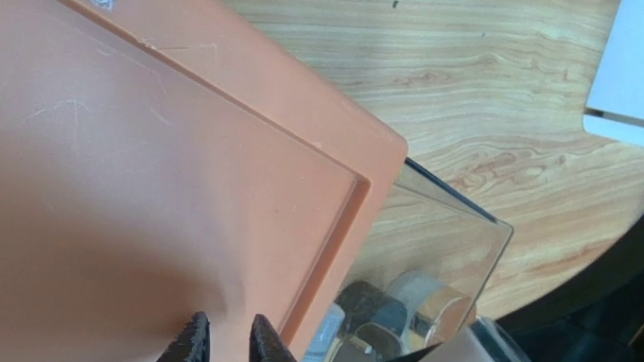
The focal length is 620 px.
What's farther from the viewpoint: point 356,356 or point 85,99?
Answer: The more distant is point 356,356.
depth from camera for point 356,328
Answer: 0.412 m from the camera.
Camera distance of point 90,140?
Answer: I'd say 0.107 m.
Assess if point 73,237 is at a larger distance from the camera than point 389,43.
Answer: no
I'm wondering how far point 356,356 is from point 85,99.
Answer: roughly 0.337 m
